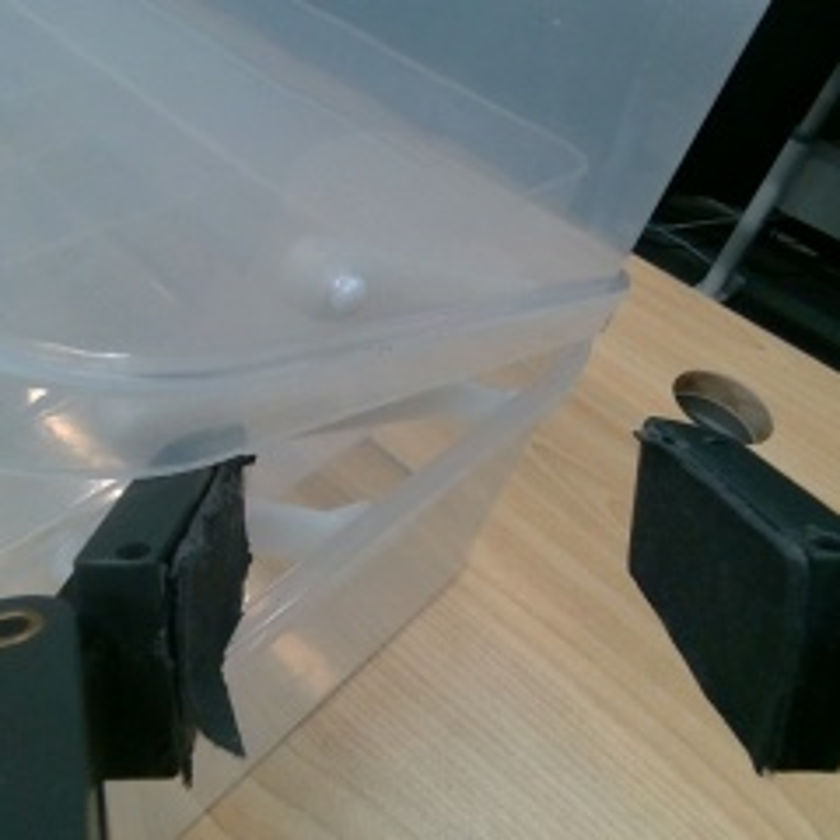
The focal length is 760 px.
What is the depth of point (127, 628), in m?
0.068
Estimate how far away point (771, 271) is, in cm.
179.4
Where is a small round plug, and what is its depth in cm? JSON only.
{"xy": [722, 407], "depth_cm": 37.0}
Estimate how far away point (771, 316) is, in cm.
165.1
